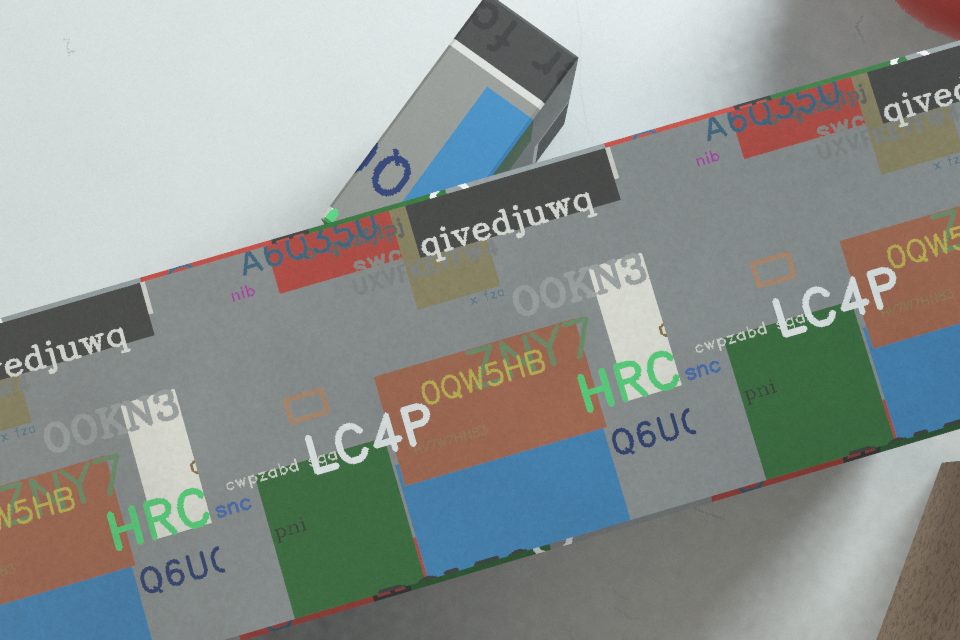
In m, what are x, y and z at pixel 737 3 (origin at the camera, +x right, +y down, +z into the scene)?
(0.076, -0.093, 0.579)

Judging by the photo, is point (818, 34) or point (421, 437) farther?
point (818, 34)

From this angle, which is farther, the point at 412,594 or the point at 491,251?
the point at 412,594

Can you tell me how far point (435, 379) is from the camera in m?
0.266

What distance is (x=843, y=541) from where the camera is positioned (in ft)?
1.852

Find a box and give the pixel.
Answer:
(468, 114)

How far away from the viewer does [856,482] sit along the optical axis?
0.566m

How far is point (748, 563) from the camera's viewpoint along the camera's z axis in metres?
0.564

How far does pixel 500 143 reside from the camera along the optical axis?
48.7 cm

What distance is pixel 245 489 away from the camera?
0.265 m

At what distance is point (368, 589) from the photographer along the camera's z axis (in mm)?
264

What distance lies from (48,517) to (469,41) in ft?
0.821

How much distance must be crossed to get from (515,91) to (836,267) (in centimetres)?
22.9

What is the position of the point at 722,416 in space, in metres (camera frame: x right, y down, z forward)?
(0.033, 0.013, 0.266)

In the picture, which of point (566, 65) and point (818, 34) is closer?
point (566, 65)

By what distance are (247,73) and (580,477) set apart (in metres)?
0.336

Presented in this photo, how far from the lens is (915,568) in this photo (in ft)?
1.797

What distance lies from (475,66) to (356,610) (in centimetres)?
16.7
